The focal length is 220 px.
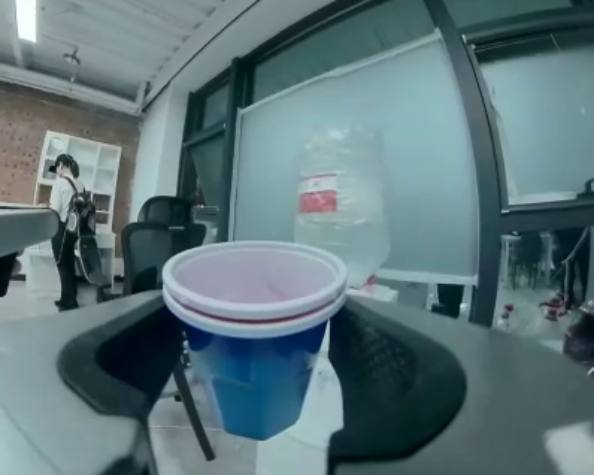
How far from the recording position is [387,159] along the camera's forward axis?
1078 mm

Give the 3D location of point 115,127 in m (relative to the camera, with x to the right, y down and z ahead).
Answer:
(-2.444, -1.399, 2.179)

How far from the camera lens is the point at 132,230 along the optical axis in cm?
88.5

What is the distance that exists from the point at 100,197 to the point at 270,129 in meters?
2.361

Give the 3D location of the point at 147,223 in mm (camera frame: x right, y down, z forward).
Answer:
(-716, -42, 939)

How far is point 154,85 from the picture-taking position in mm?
2023

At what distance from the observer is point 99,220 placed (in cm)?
214.7

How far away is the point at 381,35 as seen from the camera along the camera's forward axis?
41.21 inches

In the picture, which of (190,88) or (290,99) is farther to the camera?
(190,88)

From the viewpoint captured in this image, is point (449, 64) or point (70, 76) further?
point (70, 76)

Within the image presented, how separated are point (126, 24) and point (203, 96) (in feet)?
3.841

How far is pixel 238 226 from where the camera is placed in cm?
174.8

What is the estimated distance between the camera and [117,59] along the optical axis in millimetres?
1486

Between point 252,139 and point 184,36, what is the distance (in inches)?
53.99

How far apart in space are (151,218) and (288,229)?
32.54 inches

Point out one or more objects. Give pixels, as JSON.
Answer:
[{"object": "cup", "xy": [255, 363]}]

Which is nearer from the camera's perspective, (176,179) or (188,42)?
(188,42)

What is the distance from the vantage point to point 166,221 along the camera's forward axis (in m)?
1.033
